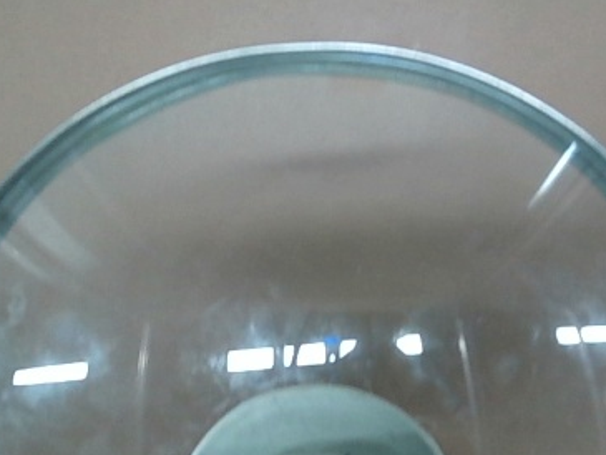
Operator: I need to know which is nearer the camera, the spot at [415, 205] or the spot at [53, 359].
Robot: spot at [53, 359]
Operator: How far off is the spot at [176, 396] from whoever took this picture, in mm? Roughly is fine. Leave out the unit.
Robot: 226
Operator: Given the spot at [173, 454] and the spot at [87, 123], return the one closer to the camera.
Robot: spot at [87, 123]
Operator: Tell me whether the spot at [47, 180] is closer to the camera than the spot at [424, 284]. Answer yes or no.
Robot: Yes.
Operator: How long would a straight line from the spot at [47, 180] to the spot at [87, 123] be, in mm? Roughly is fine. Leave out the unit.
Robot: 20
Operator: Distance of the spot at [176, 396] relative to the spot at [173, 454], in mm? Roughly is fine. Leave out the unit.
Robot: 20
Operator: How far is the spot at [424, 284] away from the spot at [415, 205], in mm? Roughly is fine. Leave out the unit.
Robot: 43
